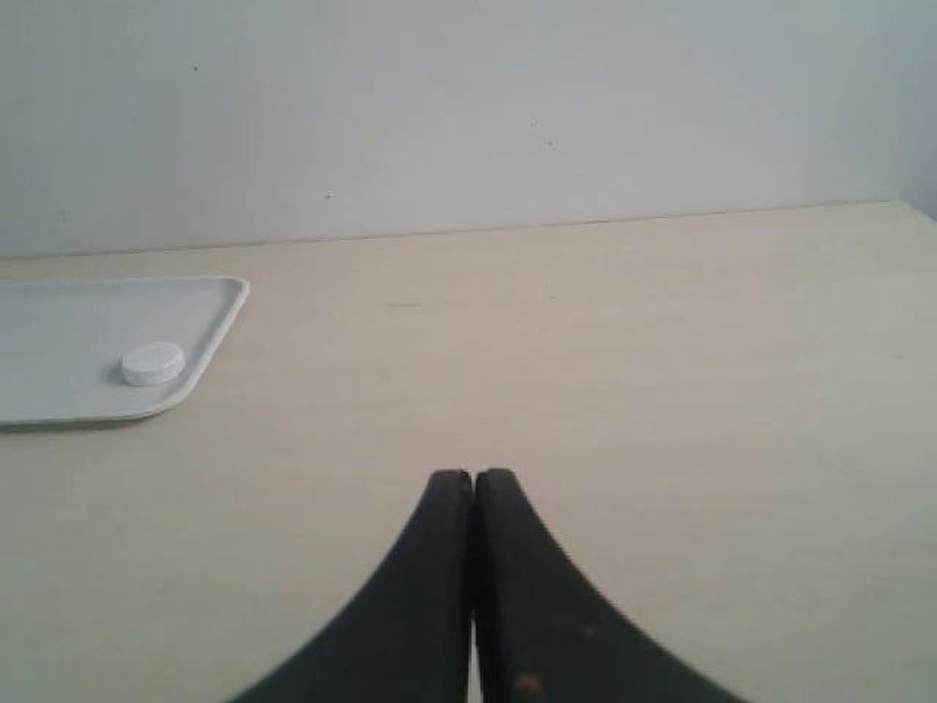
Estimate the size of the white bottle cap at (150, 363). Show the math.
Real size: about 4.1 cm
Edges: (122, 363), (183, 363)
Size in pixels = 183 - 122 = 61 px
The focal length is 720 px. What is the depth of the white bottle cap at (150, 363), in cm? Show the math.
Depth = focal length * real size / size in pixels = 720 * 4.1 / 61 = 48.4 cm
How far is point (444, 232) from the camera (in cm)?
71.4
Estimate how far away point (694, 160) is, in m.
0.683
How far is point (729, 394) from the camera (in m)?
0.466
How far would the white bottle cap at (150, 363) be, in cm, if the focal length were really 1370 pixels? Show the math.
Depth = focal length * real size / size in pixels = 1370 * 4.1 / 61 = 92.1 cm
